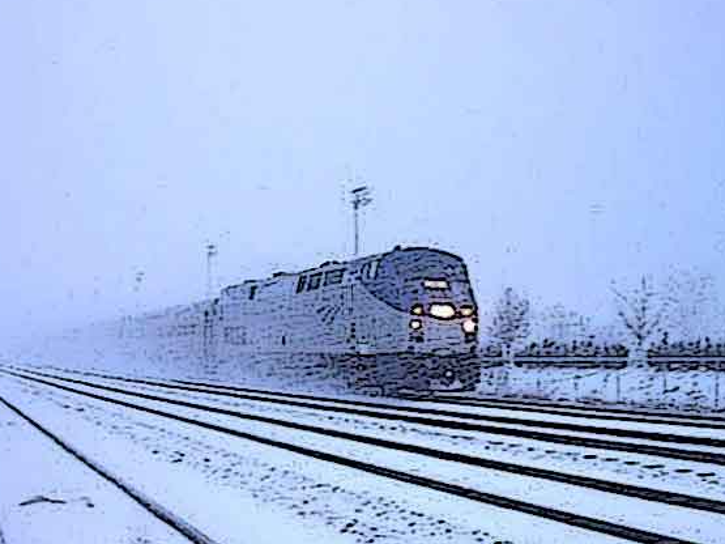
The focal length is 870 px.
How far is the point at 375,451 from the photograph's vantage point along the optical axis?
12.9 metres

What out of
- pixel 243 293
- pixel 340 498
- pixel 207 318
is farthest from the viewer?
pixel 207 318

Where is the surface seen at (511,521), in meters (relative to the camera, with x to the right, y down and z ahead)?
(1.39, 2.32, 7.98)

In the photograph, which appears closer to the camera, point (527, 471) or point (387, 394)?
point (527, 471)

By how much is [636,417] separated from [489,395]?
873 centimetres

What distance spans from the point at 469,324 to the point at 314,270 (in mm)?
6413

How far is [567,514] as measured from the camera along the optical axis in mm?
8027

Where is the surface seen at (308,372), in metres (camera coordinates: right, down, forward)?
(-1.73, 3.24, 28.01)

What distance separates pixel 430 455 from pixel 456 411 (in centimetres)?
731

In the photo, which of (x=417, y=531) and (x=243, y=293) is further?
(x=243, y=293)

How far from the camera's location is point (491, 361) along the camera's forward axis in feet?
100

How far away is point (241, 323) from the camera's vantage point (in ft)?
114

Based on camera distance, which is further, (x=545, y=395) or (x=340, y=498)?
(x=545, y=395)

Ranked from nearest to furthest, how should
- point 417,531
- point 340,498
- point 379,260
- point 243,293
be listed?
point 417,531
point 340,498
point 379,260
point 243,293

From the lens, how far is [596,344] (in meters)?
40.8

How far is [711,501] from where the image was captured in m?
8.34

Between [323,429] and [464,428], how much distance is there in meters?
2.60

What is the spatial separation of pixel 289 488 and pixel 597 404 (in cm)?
1419

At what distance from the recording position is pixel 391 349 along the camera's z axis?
22950 millimetres

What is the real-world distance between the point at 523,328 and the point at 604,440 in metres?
65.1

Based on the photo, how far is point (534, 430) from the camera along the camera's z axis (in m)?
14.8

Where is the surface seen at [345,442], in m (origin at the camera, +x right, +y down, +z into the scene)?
(-0.28, 2.80, 14.17)

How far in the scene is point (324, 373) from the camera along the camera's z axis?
88.1ft
